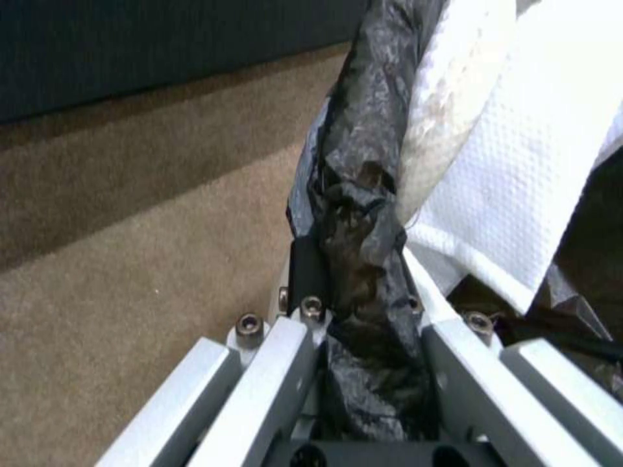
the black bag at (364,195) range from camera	9.2 cm
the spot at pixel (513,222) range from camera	16.1 cm
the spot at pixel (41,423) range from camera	32.3 cm
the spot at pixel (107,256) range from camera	40.2 cm
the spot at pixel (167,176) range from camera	47.0 cm
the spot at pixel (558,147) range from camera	13.7 cm
